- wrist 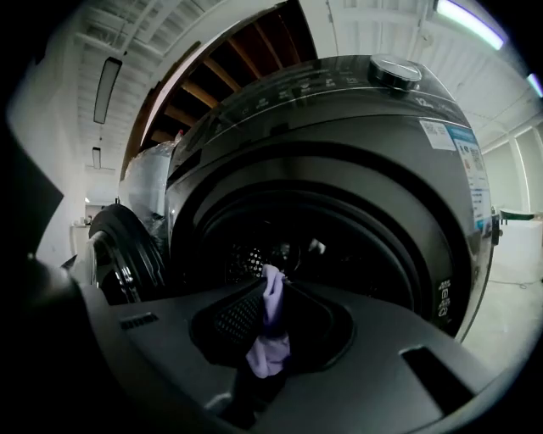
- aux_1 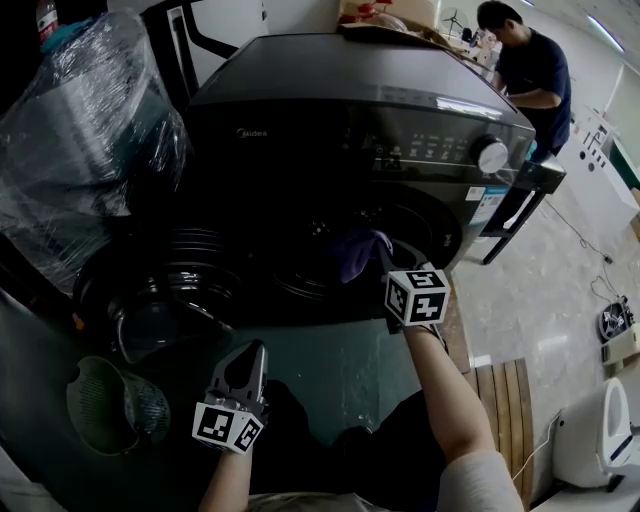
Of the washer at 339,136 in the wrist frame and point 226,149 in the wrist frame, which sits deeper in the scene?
point 226,149 in the wrist frame
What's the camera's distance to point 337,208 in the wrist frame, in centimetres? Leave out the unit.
11.2
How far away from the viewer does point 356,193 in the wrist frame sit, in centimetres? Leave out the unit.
10.2
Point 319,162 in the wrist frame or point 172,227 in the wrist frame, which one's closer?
point 319,162 in the wrist frame
